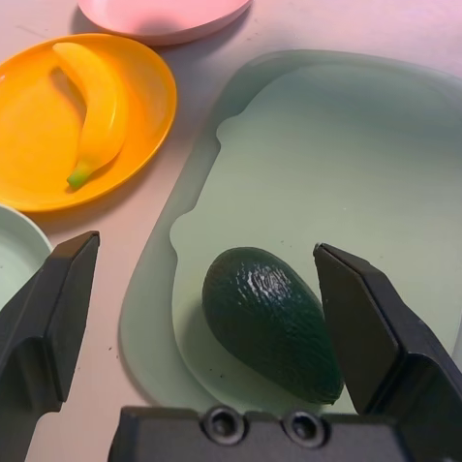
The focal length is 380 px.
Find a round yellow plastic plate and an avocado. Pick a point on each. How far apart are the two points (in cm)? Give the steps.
Round yellow plastic plate: at (16, 127), depth ≈ 34.9 cm
Avocado: at (262, 312), depth ≈ 17.5 cm
Gap across the image ≈ 22.8 cm
Depth gap = 34.9 − 17.5 = 17.4 cm
Total distance = √(gap across the image² + depth gap²) = √(22.8² + 17.4²) = 28.7 cm
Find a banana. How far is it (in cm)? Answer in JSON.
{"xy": [99, 83], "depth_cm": 31.5}
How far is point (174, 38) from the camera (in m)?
0.360
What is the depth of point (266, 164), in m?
0.283
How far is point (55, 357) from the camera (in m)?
0.083
